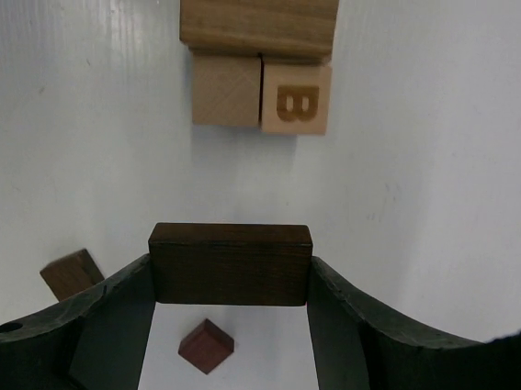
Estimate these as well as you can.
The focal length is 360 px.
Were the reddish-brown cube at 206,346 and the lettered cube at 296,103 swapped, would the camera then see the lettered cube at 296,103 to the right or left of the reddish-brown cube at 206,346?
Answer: Left.
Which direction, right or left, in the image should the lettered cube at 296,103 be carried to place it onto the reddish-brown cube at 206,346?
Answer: Left.
